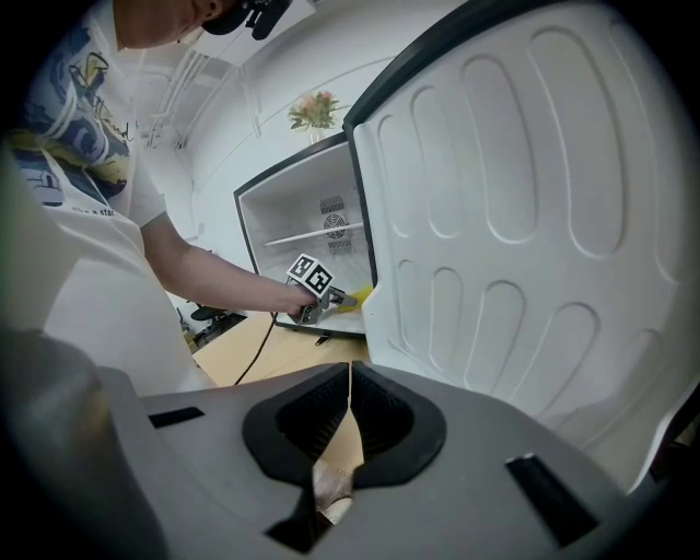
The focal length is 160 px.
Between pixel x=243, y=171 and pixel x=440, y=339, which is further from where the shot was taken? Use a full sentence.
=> From the camera's viewpoint, the farther of pixel x=440, y=339 and pixel x=243, y=171 is pixel x=243, y=171.
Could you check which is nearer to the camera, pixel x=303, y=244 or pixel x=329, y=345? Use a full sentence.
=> Out of pixel x=303, y=244 and pixel x=329, y=345, closest to the camera is pixel x=329, y=345.
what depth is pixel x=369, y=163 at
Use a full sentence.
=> From where the picture was taken, pixel x=369, y=163 is about 0.193 m away.
